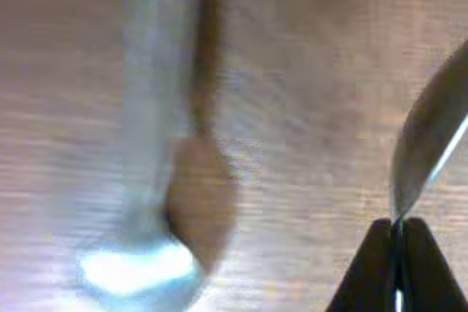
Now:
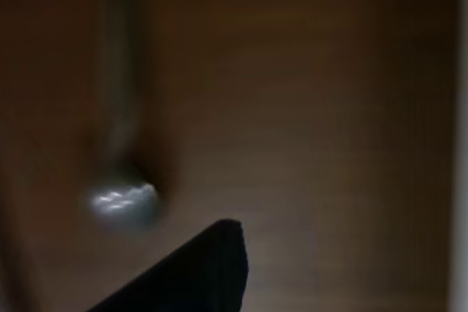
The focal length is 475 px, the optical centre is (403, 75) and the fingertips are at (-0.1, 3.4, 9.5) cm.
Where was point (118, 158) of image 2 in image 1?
[141, 200]
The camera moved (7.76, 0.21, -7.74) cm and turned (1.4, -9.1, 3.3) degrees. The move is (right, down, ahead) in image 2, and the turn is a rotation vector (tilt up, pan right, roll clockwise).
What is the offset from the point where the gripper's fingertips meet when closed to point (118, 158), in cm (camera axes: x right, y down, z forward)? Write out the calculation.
Match in image 1: (141, 200)
Lens distortion: small
With the camera's turn undone = (141, 200) rotated by (-1.4, 9.1, -3.3) degrees = (238, 215)
Parallax in x = 238 - 118 = 120 px
Pixels from centre = 238 - 403 = -165 px
Depth = (focal length × move right - pixels from centre × move ahead) / parallax = (475 × 7.76 - (-165) × (-7.74)) / 120 = (3686 - 1277.1) / 120 = 2408.9 / 120 = 20.1 cm
Right of the camera = (x - centre x) × depth / focal length = (118 - 403) × 20.1 / 475 = -12.1 cm
Down from the camera = (y - centre y) × depth / focal length = (158 - 75) × 20.1 / 475 = 3.5 cm
Offset = (right, down, depth) - fingertips = (-12.1, 3.5, 20.1) - (-0.1, 3.4, 9.5) = (-12.0, 0.1, 10.6) cm
Would the fingertips close on that exact spot? no
